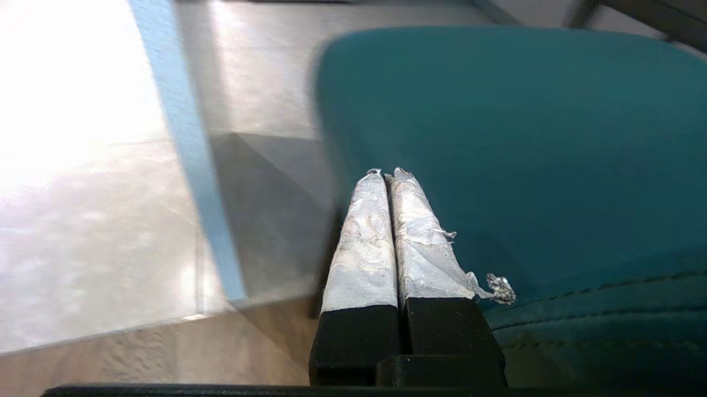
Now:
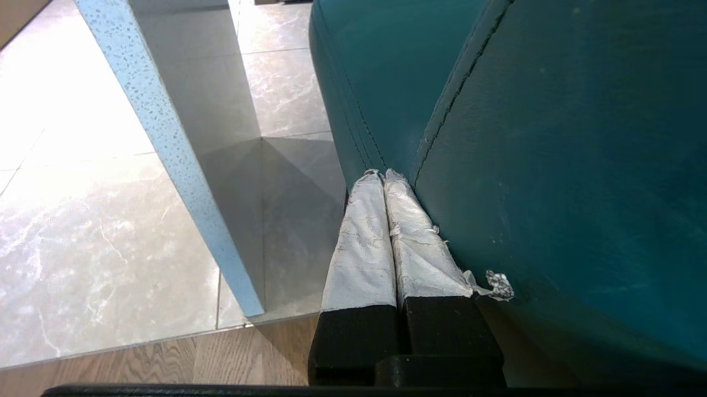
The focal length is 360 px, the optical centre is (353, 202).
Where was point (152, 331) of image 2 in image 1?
[132, 318]
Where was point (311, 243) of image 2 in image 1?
[288, 233]
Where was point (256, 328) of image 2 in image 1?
[239, 312]
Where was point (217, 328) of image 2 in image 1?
[200, 314]
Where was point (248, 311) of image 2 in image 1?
[231, 296]
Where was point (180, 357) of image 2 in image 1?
[163, 341]
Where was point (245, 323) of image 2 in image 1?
[228, 308]
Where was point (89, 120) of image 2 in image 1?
[46, 109]
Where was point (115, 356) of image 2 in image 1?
[94, 343]
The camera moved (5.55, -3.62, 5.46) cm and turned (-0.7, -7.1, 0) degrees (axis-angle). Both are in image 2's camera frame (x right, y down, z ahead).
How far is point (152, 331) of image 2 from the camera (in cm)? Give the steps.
In image 1: (132, 318)
Lens distortion: small
Corrected for the turn = (132, 318) rotated by (0.7, 7.1, 0) degrees = (190, 306)
Parallax in x = 190 - 152 = 38 px
Pixels from centre = 190 - 353 = -163 px
Depth = (focal length × move right - pixels from centre × move ahead) / parallax = (360 × 5.55 - (-163) × 5.46) / 38 = (1998 - (-889.98)) / 38 = 2887.98 / 38 = 76.0 cm
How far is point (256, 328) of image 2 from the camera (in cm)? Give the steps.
In image 1: (239, 312)
Lens distortion: small
Corrected for the turn = (239, 312) rotated by (0.7, 7.1, 0) degrees = (287, 304)
Parallax in x = 287 - 256 = 31 px
Pixels from centre = 287 - 353 = -66 px
Depth = (focal length × move right - pixels from centre × move ahead) / parallax = (360 × 5.55 - (-66) × 5.46) / 31 = (1998 - (-360.36)) / 31 = 2358.36 / 31 = 76.1 cm
